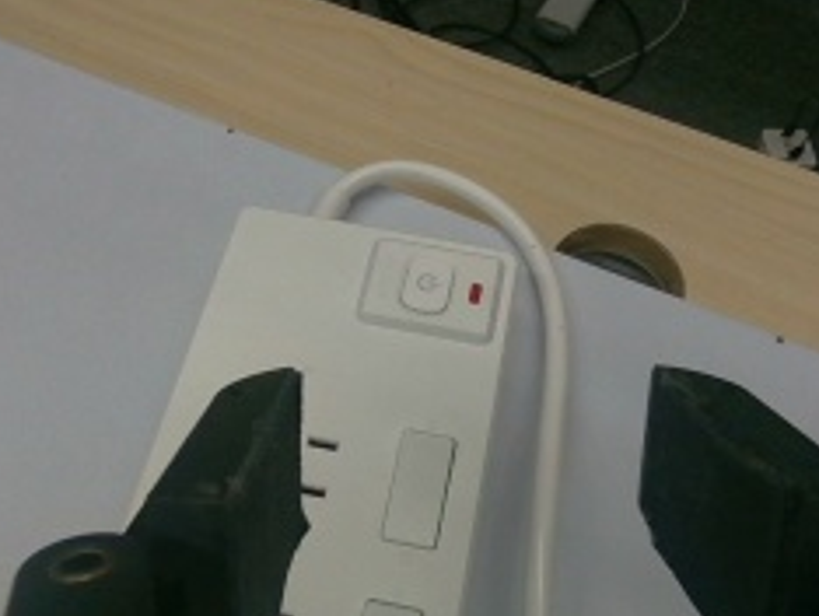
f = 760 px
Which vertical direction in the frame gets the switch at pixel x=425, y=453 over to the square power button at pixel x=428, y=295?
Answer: up
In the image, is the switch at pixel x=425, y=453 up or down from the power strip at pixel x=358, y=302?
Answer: down
